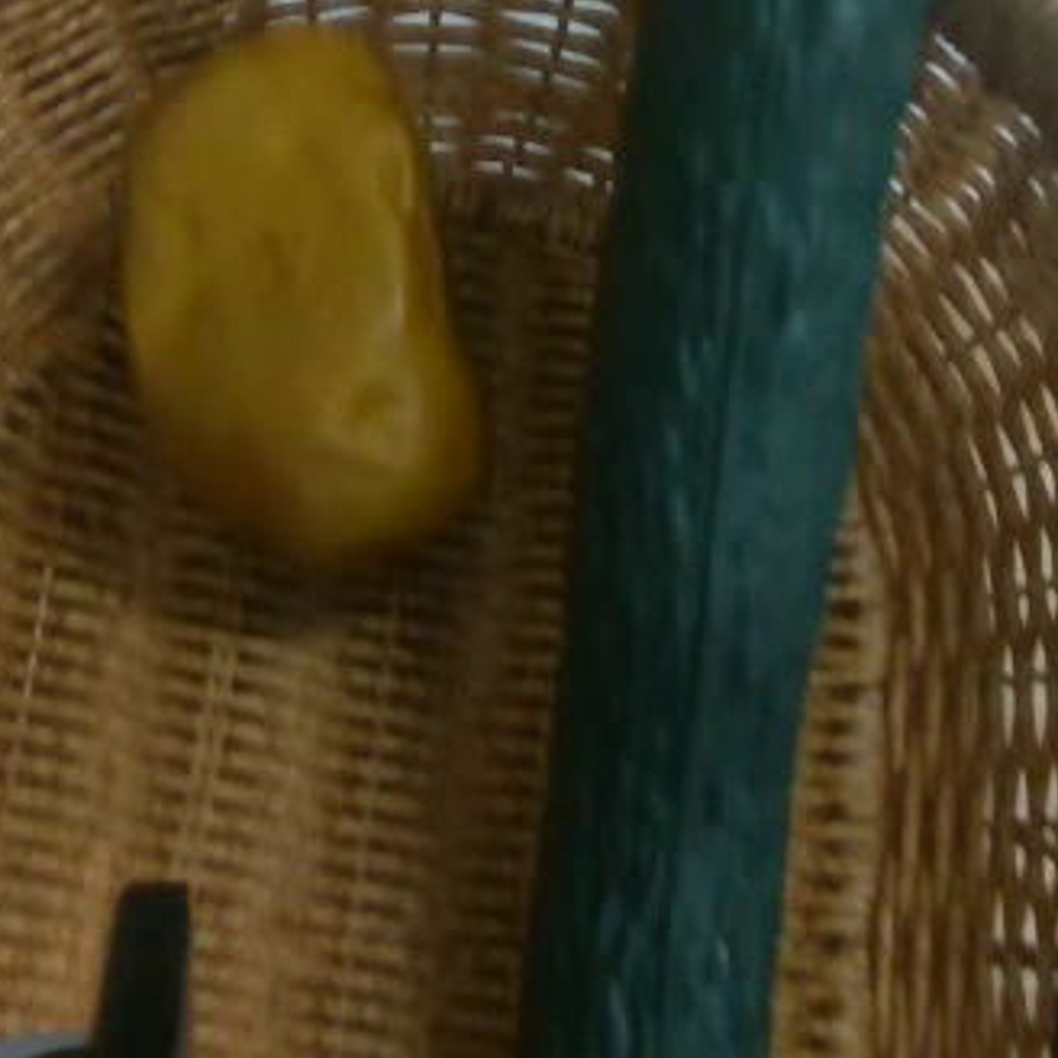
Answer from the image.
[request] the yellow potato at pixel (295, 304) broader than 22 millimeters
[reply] Yes
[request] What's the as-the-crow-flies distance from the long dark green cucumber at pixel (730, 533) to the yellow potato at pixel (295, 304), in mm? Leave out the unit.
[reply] 85
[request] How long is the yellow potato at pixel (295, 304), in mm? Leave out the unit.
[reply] 89
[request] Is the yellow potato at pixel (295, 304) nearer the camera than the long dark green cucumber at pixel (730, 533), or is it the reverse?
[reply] long dark green cucumber
